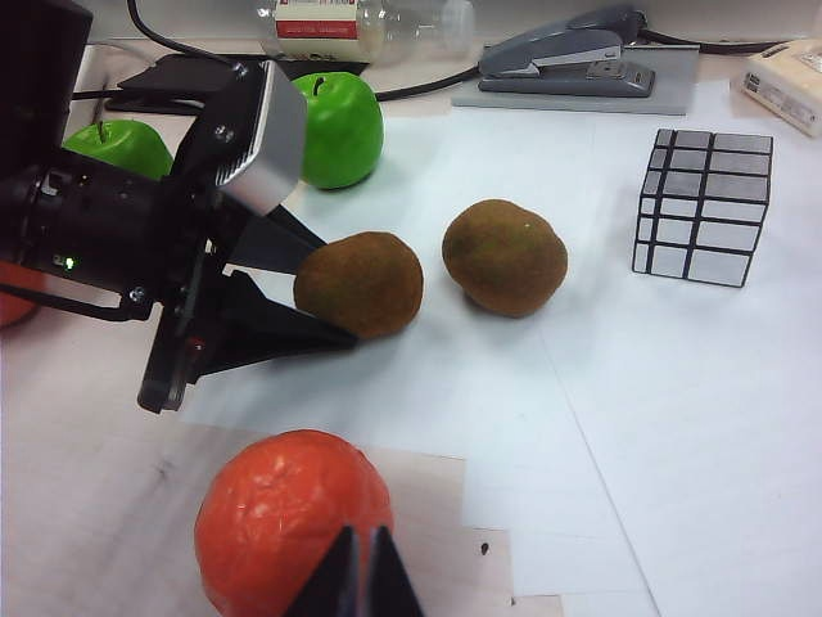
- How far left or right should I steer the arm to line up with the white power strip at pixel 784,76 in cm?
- right: 24.6 centimeters
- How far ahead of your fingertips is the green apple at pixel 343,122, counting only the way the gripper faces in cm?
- 34.0 centimeters
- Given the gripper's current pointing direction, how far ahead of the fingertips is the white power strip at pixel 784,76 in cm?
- 35.7 centimeters
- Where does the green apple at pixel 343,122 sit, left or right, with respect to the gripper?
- left
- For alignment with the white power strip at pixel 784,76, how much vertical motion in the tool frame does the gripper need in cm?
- up: 0.8 centimeters
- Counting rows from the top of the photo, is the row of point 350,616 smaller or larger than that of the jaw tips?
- larger
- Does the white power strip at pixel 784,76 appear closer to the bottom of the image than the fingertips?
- no
